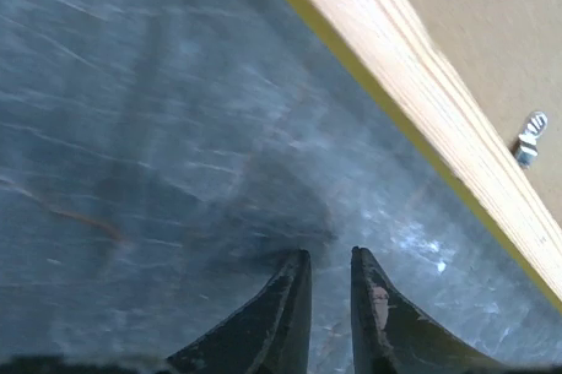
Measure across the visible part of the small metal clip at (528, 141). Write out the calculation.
Physical size ≈ 1.7 cm
Opposite edges: (522, 165), (538, 111)
Apparent size = sqrt((538 - 522)^2 + (165 - 111)^2) = 56 px
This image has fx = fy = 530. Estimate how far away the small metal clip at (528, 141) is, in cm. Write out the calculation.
Distance = focal length * physical size / apparent size = 530 * 1.7 / 56 = 16.1 cm
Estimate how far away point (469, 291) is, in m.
0.20
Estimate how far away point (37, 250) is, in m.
0.12
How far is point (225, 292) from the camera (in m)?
0.14
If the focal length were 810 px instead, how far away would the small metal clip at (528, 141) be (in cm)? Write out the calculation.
Distance = focal length * physical size / apparent size = 810 * 1.7 / 56 = 24.6 cm
